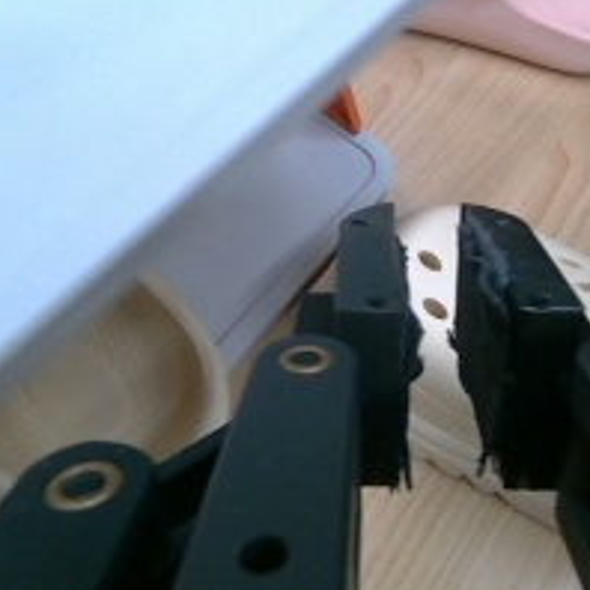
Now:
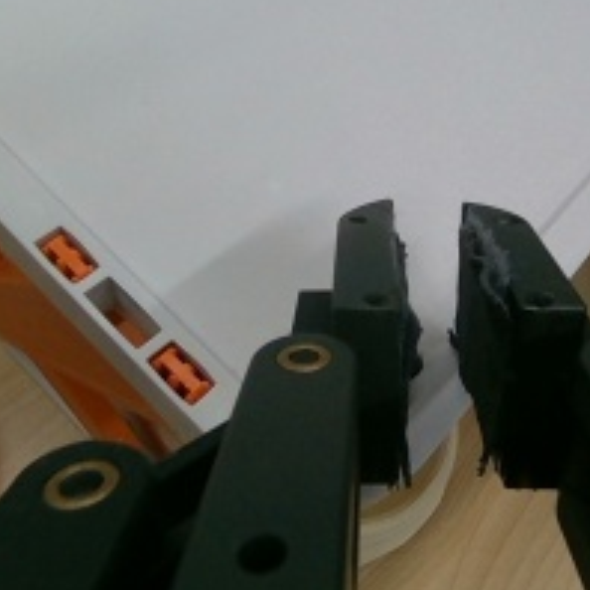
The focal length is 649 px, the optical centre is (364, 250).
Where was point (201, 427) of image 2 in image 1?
on the gripper
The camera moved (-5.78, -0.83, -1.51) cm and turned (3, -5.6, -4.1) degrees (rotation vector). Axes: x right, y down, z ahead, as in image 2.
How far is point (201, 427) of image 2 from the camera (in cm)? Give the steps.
In image 1: it moves with the camera, so can't triangulate
Estimated depth ≈ 8.6 cm
